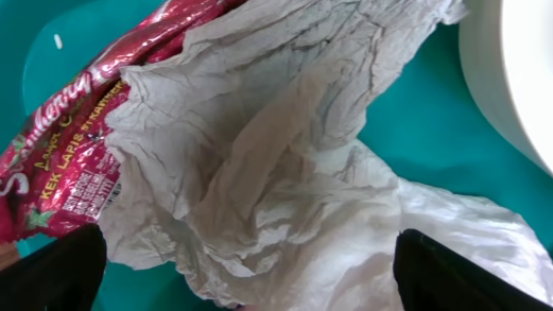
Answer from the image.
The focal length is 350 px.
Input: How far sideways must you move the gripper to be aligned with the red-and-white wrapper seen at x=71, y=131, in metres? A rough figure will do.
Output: left by 0.06m
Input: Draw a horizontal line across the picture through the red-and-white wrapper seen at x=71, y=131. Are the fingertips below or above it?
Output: below
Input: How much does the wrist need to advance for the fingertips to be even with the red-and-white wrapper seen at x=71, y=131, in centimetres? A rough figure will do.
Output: 3cm
